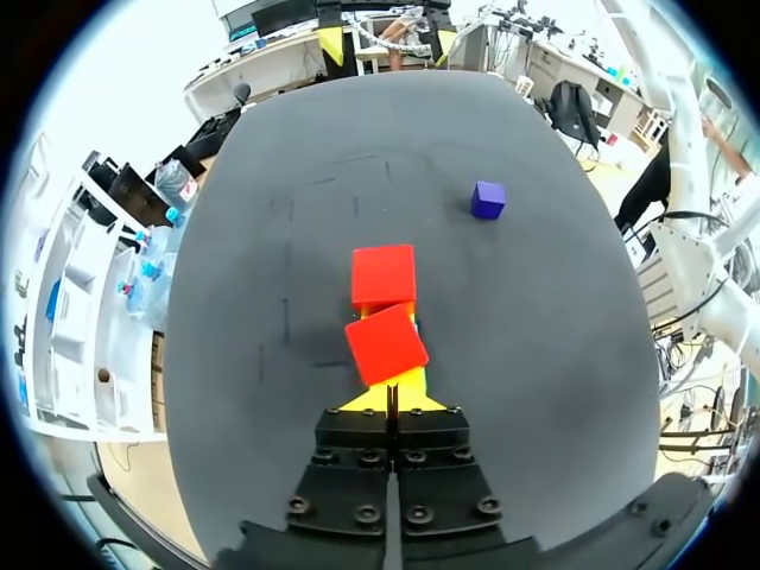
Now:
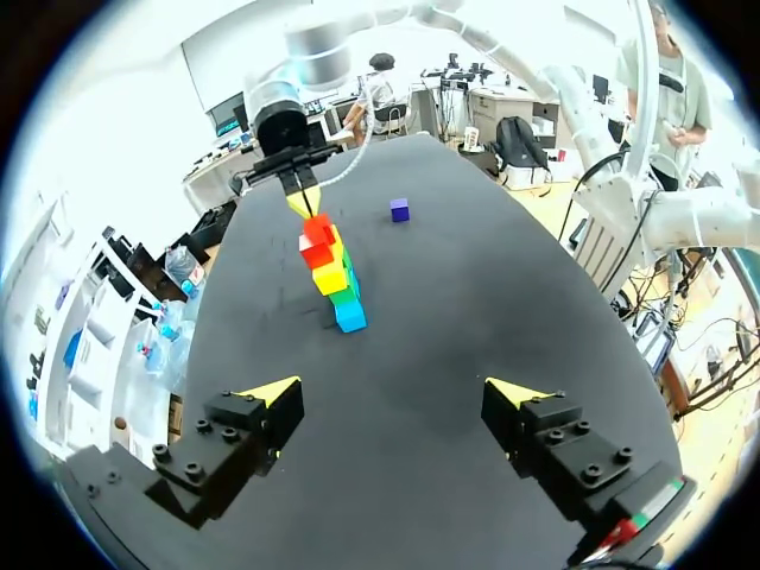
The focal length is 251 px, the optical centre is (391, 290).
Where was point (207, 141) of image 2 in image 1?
[217, 47]
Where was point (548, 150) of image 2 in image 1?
[600, 129]
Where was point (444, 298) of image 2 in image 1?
[531, 381]
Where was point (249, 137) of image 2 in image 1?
[267, 42]
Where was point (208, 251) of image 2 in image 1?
[204, 162]
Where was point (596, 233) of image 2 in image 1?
[658, 273]
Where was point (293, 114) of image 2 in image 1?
out of view
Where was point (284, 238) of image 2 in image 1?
[291, 198]
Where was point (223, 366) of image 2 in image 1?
[210, 409]
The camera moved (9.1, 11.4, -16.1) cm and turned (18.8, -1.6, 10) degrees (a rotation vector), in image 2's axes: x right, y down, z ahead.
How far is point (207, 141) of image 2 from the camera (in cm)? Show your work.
In image 1: (217, 47)
Lens distortion: too large to triangulate
Depth by eye ≈ 219.2 cm
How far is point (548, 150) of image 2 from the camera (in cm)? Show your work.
In image 1: (600, 129)
Lens distortion: too large to triangulate
Depth by eye ≈ 167.9 cm
